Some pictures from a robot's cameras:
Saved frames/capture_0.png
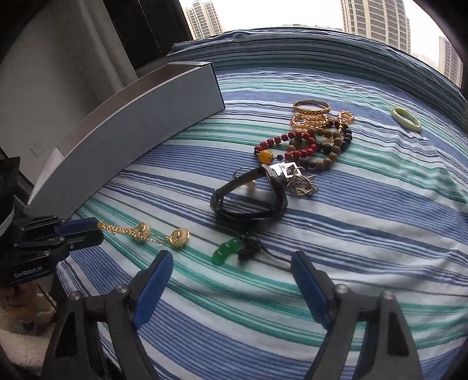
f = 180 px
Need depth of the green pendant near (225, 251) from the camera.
6.0 in.
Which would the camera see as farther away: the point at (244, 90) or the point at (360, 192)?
The point at (244, 90).
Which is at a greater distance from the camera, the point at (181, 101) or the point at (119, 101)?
The point at (119, 101).
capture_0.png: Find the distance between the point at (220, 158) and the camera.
8.8 in.
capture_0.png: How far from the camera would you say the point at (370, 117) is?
8.5 in.
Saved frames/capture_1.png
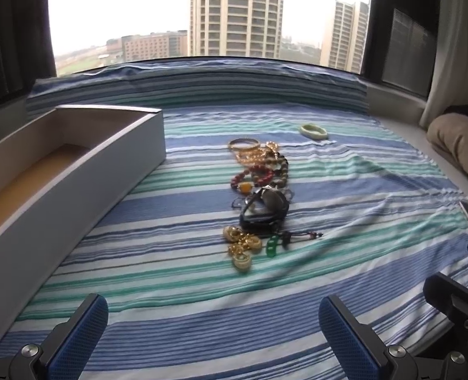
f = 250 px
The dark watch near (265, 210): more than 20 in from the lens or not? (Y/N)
N.
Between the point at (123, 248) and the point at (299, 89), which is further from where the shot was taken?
The point at (299, 89).
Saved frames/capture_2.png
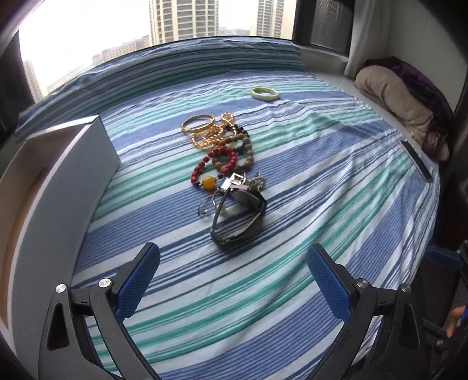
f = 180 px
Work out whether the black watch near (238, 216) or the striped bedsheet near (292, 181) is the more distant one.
The striped bedsheet.
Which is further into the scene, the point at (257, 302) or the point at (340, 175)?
The point at (340, 175).
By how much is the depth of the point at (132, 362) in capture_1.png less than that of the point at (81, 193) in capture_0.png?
2.8 in.
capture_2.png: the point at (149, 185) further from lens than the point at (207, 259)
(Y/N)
Y.
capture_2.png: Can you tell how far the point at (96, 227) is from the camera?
7.9 in.
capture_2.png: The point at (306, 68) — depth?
26.5 in.
